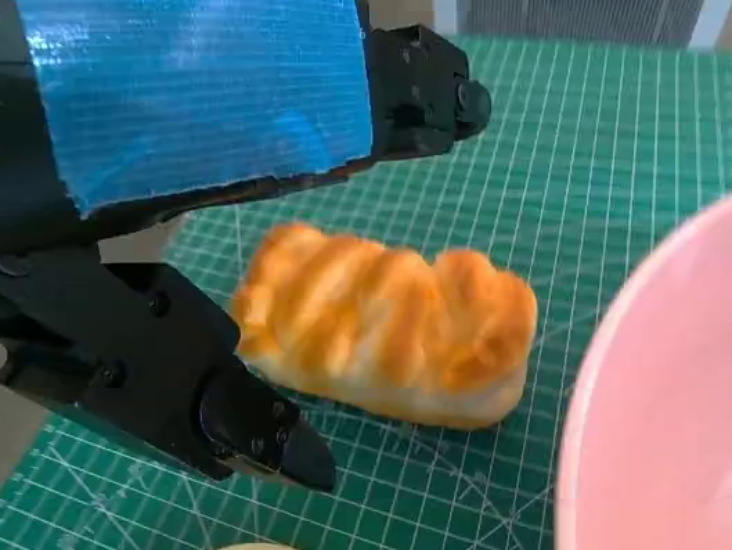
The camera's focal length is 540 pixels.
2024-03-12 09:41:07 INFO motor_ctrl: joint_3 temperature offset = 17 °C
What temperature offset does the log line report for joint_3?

17 °C

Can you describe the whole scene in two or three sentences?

A black gripper with blue tape on it hovers over a golden-brown, loaf-shaped bread. The bread rests on a green mat marked with a white grid, and part of a rounded pink object is visible at the right edge.

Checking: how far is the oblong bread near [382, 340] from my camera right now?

18.2 centimetres

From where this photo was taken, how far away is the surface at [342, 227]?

26.4 centimetres

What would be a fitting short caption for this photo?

Robot gripper reaching for a bread loaf

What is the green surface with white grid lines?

A cutting mat

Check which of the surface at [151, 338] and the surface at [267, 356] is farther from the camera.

the surface at [267, 356]

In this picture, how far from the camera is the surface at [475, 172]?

27.3 centimetres

